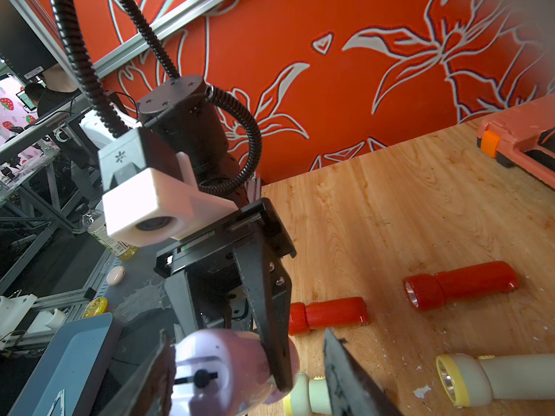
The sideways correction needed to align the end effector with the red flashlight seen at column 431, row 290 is 245 millimeters right.
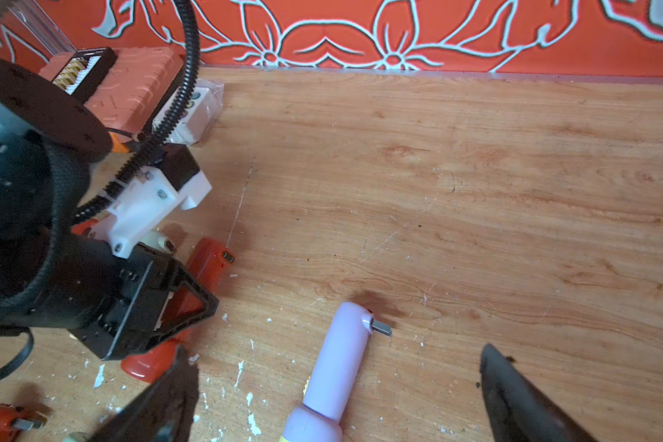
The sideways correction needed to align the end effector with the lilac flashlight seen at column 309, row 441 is 22 millimeters left.
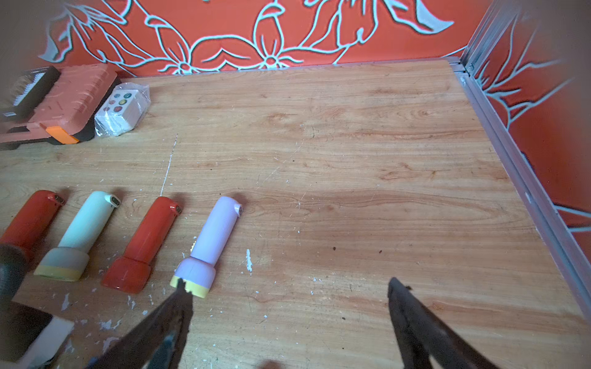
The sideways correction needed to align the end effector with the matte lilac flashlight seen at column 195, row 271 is 112 millimeters left.
